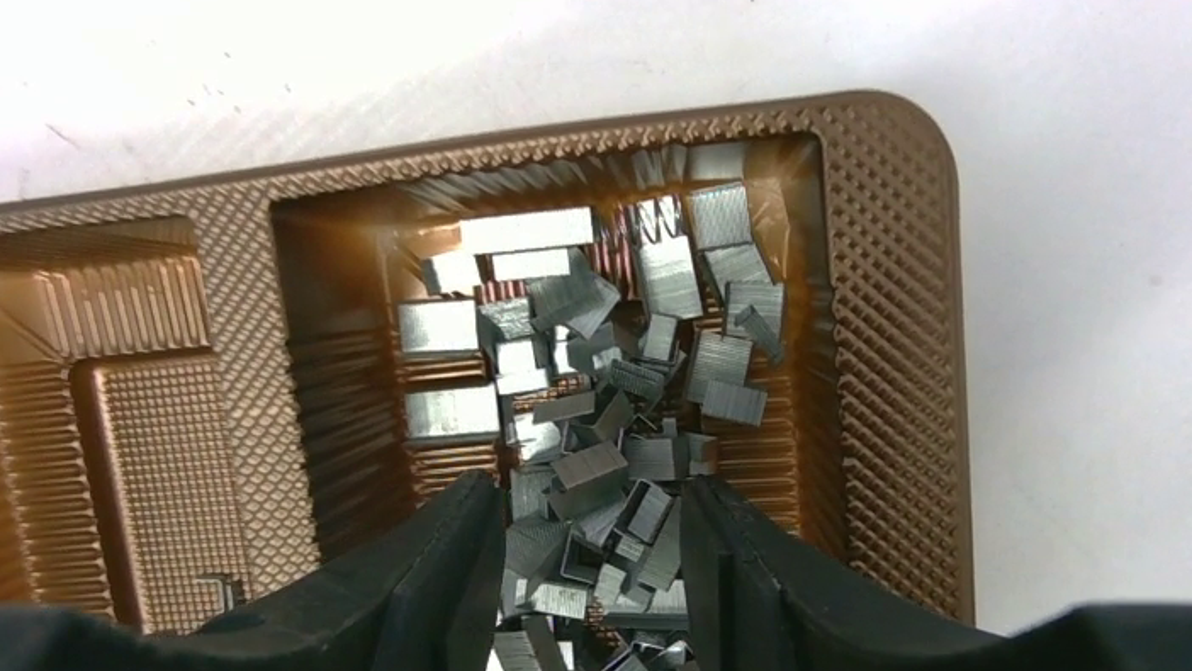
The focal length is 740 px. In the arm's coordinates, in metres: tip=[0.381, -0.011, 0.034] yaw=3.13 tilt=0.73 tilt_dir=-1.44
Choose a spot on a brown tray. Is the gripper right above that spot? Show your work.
Brown tray: pixel (153, 377)
Where the gripper would land: (601, 466)
Gap right in the image ≈ -0.116 m
Gap up in the image ≈ 0.017 m
Image right, in the arm's axes = (cos(yaw), sin(yaw)) = (cos(3.13), sin(3.13)) = (-1.000, 0.012)
Image up, in the arm's axes = (-sin(yaw), cos(yaw)) = (-0.012, -1.000)
Move = gap right × image right + gap up × image up = -0.116 × (-1.000, 0.012) + 0.017 × (-0.012, -1.000) = (0.116, -0.018) m
Goal = tip + move = (0.381, -0.011) + (0.116, -0.018) = (0.497, -0.029) m
Length of the move = √(0.116² + (-0.018)²) = 0.117 m
Lined up (within 0.02 m)? 0.117 ≥ 0.02, so no
